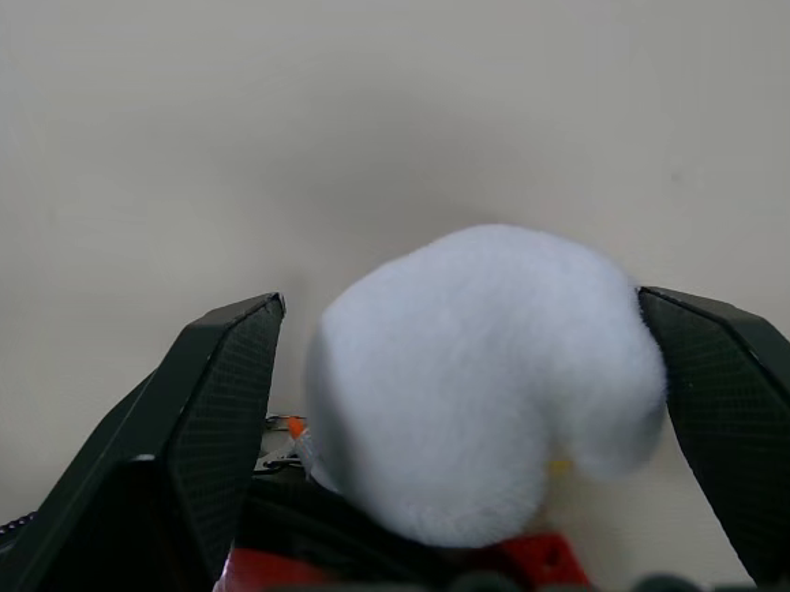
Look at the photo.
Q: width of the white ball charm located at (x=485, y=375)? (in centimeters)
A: Approximately 6.4 cm
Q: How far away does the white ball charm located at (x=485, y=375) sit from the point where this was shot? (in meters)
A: Approximately 0.087 m
